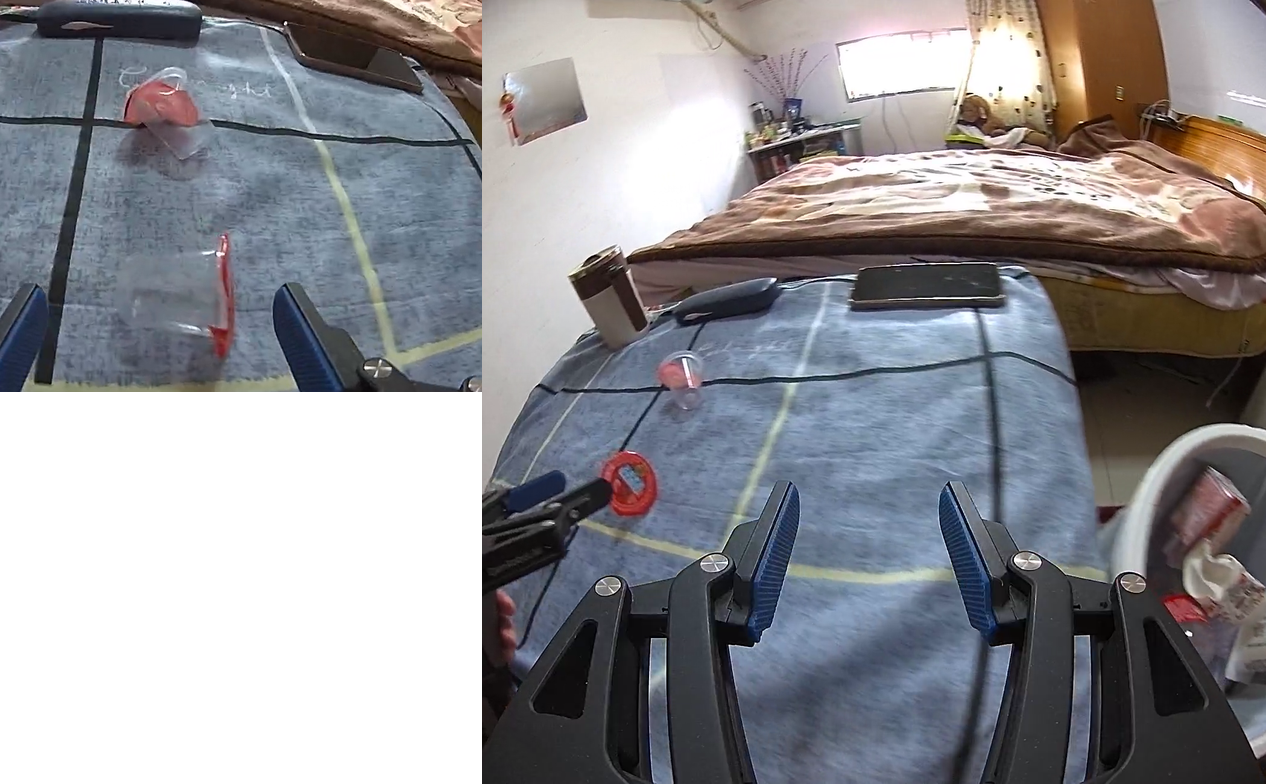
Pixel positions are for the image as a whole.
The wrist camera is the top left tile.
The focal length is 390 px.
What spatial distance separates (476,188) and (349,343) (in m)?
0.25

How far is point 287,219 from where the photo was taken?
21.0 centimetres

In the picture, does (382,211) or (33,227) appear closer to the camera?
(33,227)

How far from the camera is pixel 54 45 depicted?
0.27 meters

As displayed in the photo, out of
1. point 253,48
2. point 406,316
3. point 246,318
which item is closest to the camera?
point 246,318

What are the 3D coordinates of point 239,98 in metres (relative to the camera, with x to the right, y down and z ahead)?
(0.000, -0.070, 0.275)

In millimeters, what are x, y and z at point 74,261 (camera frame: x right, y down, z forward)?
(-72, 30, 158)

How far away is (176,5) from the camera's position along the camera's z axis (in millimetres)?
317

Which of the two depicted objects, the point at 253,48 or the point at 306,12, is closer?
the point at 253,48

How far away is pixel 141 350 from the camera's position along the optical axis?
141 millimetres

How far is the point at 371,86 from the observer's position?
1.164ft

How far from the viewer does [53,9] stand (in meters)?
0.28

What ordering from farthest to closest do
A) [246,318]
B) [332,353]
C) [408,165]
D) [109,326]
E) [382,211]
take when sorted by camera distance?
[408,165] → [382,211] → [246,318] → [109,326] → [332,353]

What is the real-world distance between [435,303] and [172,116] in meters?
0.18

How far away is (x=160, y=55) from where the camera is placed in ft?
0.95

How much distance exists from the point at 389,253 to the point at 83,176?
0.17m

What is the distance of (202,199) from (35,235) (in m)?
0.09

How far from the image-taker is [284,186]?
0.23 m

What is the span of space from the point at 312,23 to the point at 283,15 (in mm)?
61

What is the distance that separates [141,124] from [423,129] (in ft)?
0.79

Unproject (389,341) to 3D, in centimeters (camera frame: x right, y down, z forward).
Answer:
(7.6, 7.0, 17.3)

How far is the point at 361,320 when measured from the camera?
178 millimetres

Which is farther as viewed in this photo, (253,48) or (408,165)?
(253,48)
